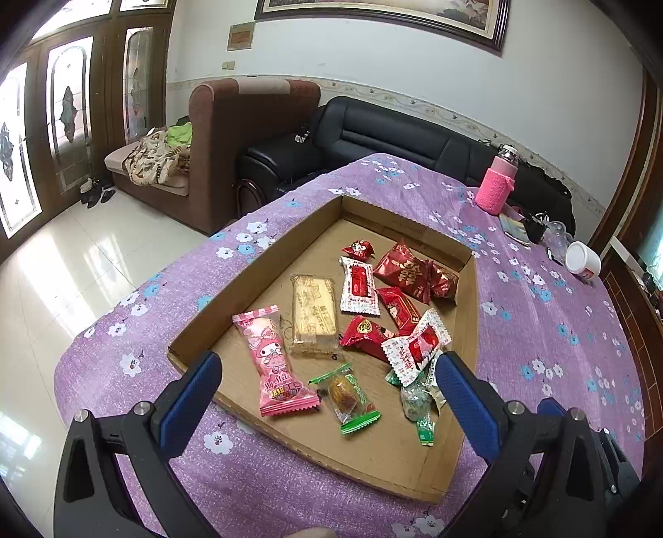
Please compare the green-edged candy and the pink-sleeved bottle and say which is nearer to the camera.
Answer: The green-edged candy is in front.
Can you see whether the beige biscuit bar or the black sofa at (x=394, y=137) is farther from the camera?
Answer: I think the black sofa.
narrower than 0.062m, the beige biscuit bar?
Answer: Yep
Which is at less depth: the shallow cardboard tray or the pink Melody pack?
Answer: The closer one is the pink Melody pack.
Compute the norm of the vector from the beige biscuit bar at (x=313, y=315) to the pink Melody pack at (x=276, y=364). Round it.
Answer: 0.06m or so.
